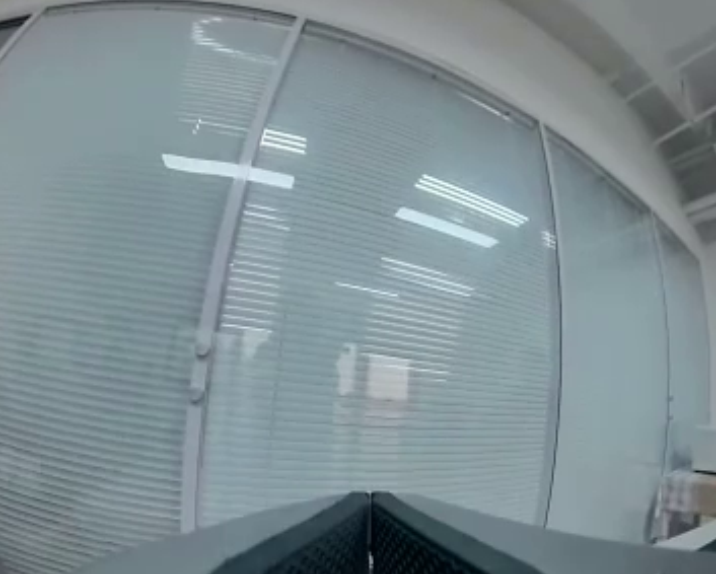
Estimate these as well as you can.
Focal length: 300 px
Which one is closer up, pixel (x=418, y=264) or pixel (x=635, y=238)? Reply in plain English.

Pixel (x=418, y=264) is the nearer one.

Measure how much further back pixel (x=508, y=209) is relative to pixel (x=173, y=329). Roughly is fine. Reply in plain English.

Approximately 401 mm.

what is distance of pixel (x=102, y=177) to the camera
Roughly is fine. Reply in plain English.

Pixel (x=102, y=177) sits about 646 mm away.

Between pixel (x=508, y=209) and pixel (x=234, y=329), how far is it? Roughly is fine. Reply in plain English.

Best guess: 950 mm.

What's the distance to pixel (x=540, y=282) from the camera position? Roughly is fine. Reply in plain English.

It's about 979 mm away.

